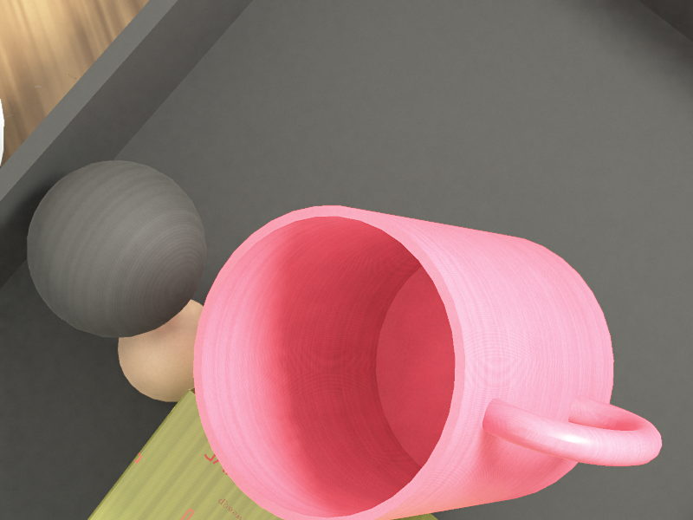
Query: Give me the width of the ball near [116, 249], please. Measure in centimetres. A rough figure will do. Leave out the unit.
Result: 6
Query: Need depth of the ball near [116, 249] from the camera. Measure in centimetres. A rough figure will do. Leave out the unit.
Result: 50
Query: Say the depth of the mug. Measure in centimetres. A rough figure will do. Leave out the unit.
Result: 53
